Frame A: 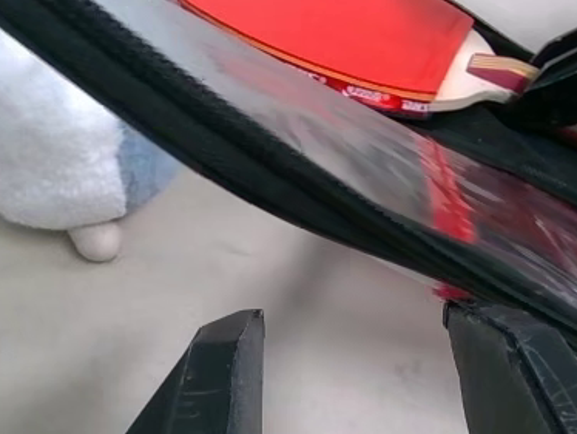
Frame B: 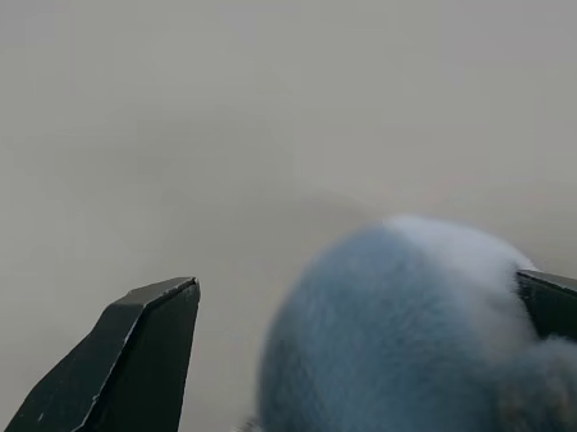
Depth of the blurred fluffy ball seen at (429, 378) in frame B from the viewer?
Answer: 83 millimeters
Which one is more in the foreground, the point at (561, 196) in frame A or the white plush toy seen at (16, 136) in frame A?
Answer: the white plush toy seen at (16, 136) in frame A
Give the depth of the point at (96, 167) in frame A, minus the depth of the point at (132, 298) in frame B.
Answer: 77 millimeters
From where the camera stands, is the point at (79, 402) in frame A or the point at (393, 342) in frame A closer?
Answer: the point at (79, 402) in frame A
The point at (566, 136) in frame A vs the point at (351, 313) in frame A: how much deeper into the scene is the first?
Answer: 76 millimeters
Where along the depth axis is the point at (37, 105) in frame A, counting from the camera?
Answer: 151 millimeters
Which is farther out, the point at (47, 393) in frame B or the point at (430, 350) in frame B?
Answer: the point at (430, 350) in frame B
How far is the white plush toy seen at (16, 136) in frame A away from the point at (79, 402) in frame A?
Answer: 68 millimeters
